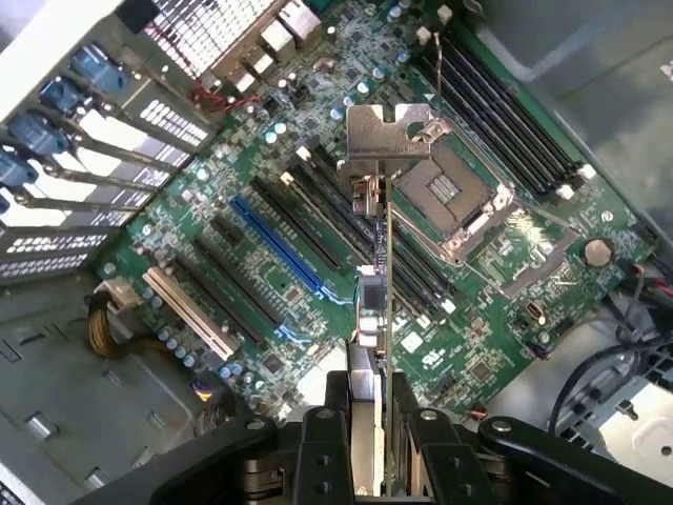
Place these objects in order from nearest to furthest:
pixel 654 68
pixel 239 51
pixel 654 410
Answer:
pixel 654 68 < pixel 654 410 < pixel 239 51

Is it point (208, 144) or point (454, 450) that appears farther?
point (208, 144)

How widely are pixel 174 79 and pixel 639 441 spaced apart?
33.3 centimetres

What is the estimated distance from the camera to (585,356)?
31.9cm

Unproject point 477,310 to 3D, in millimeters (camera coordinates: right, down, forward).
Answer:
(106, 40, 307)

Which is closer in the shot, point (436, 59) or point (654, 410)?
point (654, 410)

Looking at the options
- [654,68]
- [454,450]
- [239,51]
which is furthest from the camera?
[239,51]

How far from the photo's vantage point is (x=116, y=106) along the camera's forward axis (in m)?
0.194

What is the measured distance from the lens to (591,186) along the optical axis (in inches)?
11.79

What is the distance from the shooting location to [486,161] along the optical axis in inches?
11.73

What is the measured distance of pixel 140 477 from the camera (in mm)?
79

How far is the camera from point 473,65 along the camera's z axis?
0.292 meters

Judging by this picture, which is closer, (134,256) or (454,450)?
(454,450)

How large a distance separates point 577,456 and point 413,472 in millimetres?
35

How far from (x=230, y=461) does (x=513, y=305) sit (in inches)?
10.47

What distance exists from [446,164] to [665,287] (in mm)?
174

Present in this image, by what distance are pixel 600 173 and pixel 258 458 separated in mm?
311

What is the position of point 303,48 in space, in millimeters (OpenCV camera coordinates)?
(-23, -145, 287)

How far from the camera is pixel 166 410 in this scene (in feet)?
0.894

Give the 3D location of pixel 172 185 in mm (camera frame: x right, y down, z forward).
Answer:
(-120, -53, 305)

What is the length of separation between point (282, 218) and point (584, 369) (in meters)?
0.226

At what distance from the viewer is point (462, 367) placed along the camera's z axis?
1.019 ft

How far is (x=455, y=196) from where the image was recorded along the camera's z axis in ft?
0.982
